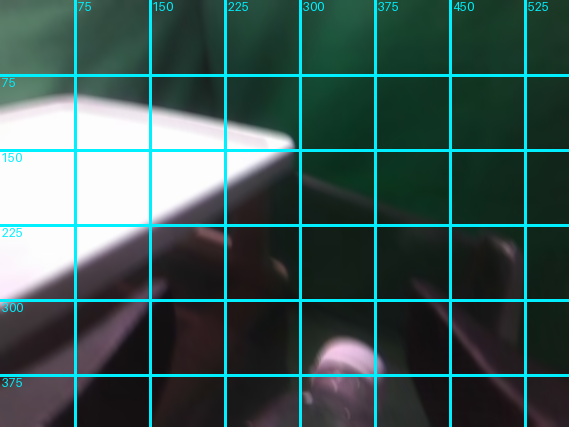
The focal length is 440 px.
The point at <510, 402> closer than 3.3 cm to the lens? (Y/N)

N

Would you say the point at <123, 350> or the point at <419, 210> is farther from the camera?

the point at <419, 210>

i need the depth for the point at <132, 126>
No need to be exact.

32 cm

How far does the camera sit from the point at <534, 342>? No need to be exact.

45 cm

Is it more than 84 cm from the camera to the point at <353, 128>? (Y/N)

N

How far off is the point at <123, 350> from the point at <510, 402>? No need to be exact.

7 cm

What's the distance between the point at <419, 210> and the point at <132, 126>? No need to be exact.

29 cm

